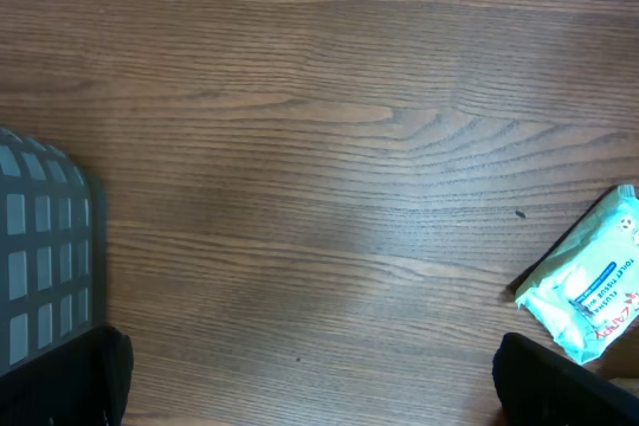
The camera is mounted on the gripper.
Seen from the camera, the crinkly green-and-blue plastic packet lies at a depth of 281 mm.
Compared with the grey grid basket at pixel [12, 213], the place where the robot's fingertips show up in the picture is lower.
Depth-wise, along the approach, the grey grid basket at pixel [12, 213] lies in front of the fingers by 121 mm.
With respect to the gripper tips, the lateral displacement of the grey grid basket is 166 mm to the left.
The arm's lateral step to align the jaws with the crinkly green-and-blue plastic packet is 216 mm to the right.
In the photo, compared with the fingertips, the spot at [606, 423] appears lower.
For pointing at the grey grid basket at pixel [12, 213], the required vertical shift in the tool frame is down.
